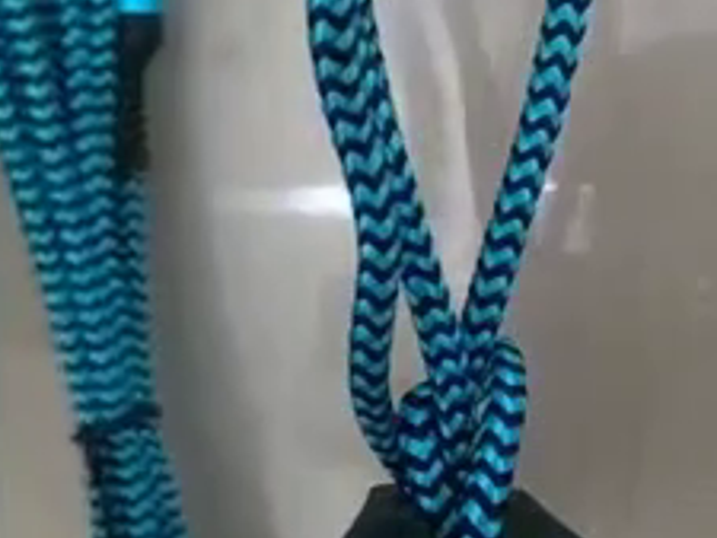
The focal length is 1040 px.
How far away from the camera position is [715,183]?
121mm

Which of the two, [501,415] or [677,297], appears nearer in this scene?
[501,415]

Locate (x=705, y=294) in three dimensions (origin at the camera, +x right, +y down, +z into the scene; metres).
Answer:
(0.041, 0.003, 0.122)

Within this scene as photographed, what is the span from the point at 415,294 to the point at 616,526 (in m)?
0.05

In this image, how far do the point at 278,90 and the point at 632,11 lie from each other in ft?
0.14

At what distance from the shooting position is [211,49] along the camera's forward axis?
0.14m

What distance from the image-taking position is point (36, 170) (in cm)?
12.5

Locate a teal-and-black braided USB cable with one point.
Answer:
[498,240]

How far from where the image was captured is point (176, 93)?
0.14 m

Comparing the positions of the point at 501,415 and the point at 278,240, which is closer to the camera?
the point at 501,415

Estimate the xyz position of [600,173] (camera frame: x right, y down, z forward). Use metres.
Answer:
(0.029, -0.011, 0.124)

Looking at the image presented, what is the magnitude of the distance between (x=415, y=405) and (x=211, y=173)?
5.3 centimetres

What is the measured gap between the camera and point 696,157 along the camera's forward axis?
0.397ft

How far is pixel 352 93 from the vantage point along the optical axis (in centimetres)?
9.6

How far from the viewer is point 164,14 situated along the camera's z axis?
0.447 feet

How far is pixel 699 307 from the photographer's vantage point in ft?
0.40
